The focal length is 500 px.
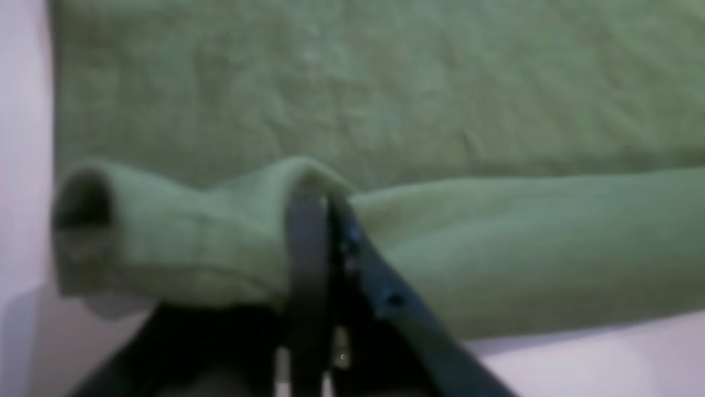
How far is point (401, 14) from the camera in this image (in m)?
0.210

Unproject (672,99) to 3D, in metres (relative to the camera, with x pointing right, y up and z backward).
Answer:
(0.145, 0.044, -0.249)

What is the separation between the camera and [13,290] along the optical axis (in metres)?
0.140

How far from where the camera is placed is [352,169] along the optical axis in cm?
18.6

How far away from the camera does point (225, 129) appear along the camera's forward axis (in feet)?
0.570

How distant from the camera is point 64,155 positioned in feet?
0.504

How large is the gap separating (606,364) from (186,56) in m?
0.206

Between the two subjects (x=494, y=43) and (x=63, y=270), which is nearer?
(x=63, y=270)

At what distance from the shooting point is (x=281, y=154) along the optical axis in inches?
7.06

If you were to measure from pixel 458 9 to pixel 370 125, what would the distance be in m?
0.068

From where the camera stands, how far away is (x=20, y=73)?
155 mm

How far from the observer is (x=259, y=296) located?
0.089m

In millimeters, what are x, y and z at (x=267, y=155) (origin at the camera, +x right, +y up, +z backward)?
(-31, 15, -177)

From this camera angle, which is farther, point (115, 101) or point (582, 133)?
point (582, 133)

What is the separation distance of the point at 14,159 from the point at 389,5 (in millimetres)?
149

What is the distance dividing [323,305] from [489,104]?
0.146 meters

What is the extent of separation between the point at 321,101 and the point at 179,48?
5.4cm

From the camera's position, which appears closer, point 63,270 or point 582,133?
point 63,270

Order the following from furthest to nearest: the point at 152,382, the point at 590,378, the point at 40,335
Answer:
the point at 590,378, the point at 40,335, the point at 152,382

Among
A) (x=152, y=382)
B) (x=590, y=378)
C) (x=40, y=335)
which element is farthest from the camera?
(x=590, y=378)

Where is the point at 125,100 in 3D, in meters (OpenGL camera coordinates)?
(-0.077, 0.033, -0.164)

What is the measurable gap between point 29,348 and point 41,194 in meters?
0.048

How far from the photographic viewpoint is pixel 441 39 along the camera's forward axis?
21.5 cm
